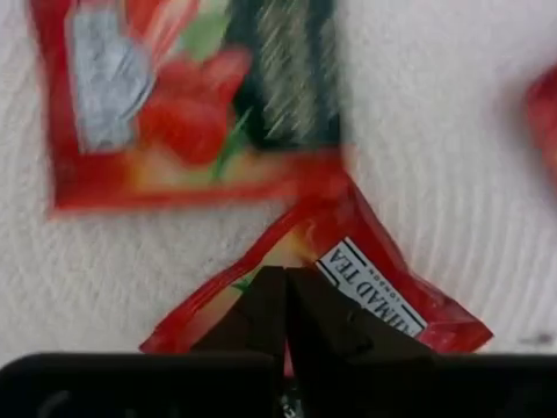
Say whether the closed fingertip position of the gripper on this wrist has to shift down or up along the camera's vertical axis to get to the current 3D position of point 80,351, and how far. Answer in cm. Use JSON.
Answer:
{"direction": "down", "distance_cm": 1.8}

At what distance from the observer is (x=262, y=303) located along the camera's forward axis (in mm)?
76

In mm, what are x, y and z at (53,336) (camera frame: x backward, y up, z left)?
(-90, -33, 58)

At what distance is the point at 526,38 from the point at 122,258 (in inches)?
4.51

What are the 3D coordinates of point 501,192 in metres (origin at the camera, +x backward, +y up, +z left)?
(-0.103, 0.004, -0.059)

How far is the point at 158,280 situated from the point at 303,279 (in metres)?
0.037

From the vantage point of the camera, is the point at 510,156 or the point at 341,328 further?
the point at 510,156

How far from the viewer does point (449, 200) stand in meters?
0.101

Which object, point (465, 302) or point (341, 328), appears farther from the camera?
point (465, 302)

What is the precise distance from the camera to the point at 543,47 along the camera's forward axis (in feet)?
0.324

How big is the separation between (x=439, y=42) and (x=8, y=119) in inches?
4.04

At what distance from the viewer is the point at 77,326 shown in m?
0.091

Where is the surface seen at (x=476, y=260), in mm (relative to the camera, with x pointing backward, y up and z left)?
(-106, -14, -54)

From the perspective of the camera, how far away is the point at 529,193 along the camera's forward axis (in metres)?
0.105

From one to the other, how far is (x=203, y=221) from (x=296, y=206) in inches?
0.94

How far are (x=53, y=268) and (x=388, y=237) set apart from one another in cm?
8.6

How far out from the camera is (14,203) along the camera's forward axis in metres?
0.082

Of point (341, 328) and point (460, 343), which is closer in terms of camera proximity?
point (341, 328)

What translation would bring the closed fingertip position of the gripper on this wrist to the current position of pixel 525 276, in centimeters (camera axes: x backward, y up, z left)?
(0.0, 0.0, -6.8)

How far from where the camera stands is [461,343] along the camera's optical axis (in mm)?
108

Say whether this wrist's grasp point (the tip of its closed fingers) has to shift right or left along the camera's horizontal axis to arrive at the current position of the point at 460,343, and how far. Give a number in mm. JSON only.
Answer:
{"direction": "right", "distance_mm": 49}

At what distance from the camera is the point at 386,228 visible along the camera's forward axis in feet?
0.332

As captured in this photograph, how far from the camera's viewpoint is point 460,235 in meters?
0.104

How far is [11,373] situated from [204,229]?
0.063 m

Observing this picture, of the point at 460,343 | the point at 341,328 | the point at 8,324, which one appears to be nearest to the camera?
the point at 341,328

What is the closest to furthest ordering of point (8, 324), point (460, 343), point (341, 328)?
point (341, 328) < point (8, 324) < point (460, 343)

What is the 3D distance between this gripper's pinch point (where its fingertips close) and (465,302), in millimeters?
53
